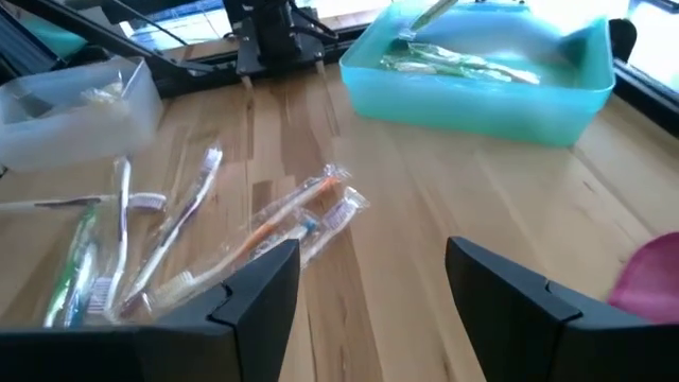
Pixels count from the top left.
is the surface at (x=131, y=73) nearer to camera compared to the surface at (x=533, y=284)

No

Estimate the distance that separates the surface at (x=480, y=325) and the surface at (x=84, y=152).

18.8 in

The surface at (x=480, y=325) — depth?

3.3 in

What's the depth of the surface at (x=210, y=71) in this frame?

19.1 in

